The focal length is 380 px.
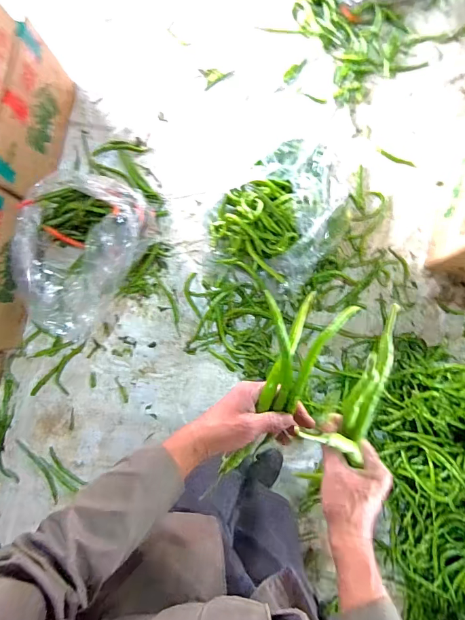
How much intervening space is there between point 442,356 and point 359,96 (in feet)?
3.142

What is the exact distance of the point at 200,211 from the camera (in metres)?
1.344

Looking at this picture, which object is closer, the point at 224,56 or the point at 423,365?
the point at 423,365

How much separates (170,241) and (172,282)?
0.156 metres

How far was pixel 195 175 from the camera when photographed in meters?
1.392

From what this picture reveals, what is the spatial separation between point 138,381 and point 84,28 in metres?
1.260

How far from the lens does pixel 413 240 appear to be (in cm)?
129.7

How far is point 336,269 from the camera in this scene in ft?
4.326

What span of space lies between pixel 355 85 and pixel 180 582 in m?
1.526

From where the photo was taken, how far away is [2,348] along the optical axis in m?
1.320

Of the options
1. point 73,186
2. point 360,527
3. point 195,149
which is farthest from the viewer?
point 195,149

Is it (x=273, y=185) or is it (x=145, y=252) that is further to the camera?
(x=145, y=252)

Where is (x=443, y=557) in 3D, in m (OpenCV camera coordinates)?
(0.629, 0.736, 1.133)

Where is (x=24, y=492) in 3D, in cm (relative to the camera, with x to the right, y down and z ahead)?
(-74.4, 65.1, 137.9)

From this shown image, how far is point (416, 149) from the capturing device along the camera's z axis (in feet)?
4.355

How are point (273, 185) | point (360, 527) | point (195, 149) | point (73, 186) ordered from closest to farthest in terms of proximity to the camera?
point (360, 527), point (273, 185), point (73, 186), point (195, 149)

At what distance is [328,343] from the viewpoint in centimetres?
132.3

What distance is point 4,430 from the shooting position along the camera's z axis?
1.422 metres

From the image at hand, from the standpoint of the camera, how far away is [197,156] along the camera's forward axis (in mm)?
1395

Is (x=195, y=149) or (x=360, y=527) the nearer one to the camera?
(x=360, y=527)

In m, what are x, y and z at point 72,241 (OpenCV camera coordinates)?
(-0.585, -0.254, 1.402)

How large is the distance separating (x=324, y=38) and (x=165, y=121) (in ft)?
2.108

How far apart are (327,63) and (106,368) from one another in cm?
135.3
